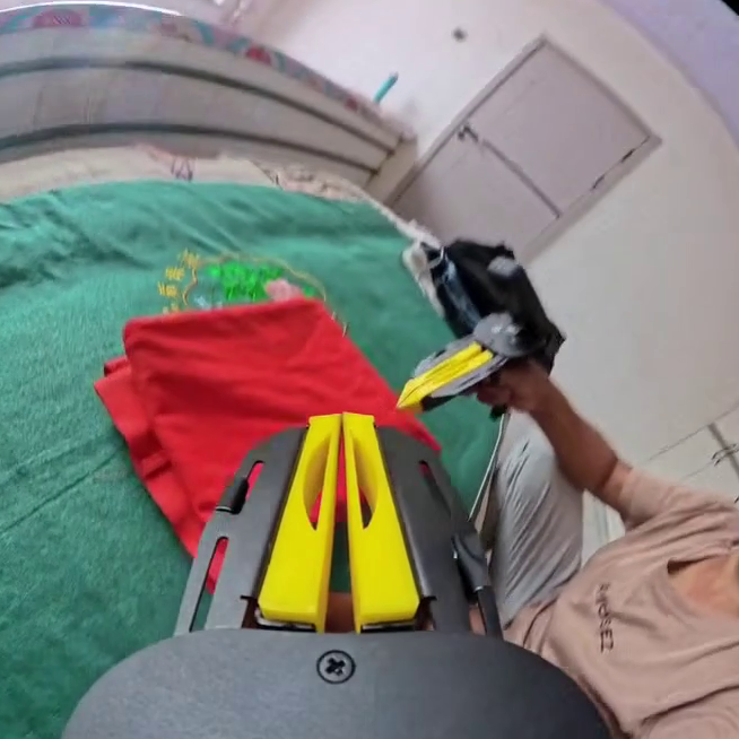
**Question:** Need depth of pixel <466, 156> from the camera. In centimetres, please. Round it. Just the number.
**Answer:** 257

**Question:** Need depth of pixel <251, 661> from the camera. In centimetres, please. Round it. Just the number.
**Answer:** 4

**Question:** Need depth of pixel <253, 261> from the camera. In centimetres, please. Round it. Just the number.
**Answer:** 63

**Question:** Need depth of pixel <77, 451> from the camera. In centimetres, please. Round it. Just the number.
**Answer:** 24

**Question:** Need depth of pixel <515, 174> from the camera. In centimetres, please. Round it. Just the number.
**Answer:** 248

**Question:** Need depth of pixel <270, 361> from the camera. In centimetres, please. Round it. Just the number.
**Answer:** 44

